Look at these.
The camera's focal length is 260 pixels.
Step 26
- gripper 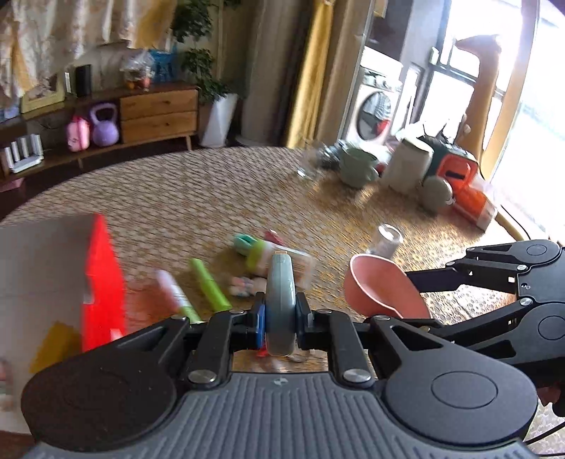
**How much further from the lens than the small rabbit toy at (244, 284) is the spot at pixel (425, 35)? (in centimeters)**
149.7 centimetres.

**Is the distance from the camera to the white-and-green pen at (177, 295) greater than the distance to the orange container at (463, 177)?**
No.

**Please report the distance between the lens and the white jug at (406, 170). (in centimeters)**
57.9 centimetres.

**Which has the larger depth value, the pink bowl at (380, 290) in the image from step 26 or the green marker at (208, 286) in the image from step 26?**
The green marker.

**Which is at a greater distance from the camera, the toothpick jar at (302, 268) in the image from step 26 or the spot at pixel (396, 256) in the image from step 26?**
The spot at pixel (396, 256) in the image from step 26.

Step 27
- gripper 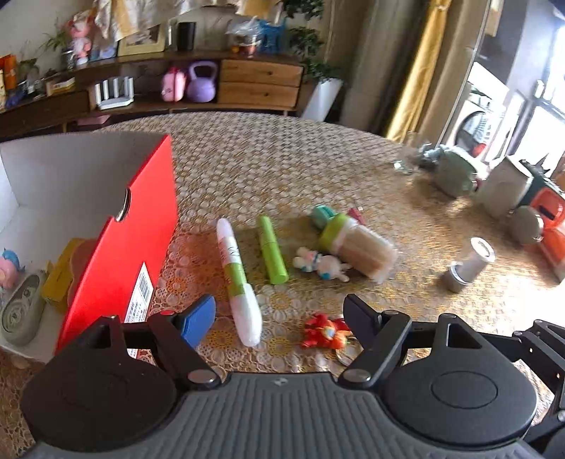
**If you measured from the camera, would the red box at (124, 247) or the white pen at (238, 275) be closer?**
The red box.

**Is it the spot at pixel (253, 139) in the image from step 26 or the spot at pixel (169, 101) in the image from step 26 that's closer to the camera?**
The spot at pixel (169, 101) in the image from step 26.

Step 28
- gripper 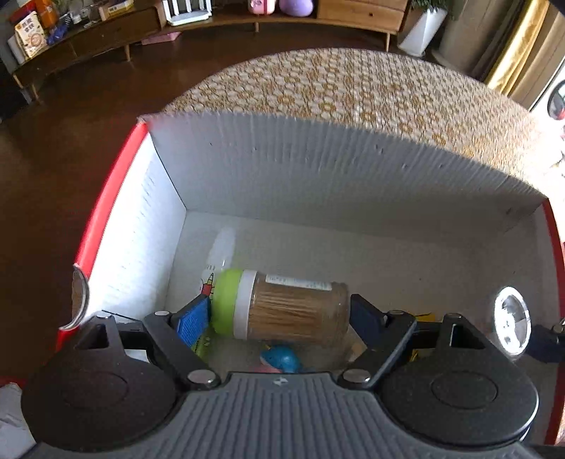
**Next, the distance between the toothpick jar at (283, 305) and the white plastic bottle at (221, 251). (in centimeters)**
9.7 centimetres.

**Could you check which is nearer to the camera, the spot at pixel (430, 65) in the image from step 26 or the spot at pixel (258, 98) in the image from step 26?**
The spot at pixel (258, 98) in the image from step 26.

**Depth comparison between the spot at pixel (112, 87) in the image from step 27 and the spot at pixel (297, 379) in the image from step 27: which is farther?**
The spot at pixel (112, 87) in the image from step 27.

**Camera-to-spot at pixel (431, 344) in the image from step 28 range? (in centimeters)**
8.2 centimetres.

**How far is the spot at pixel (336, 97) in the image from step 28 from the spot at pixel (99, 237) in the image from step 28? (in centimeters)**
29.7 centimetres.

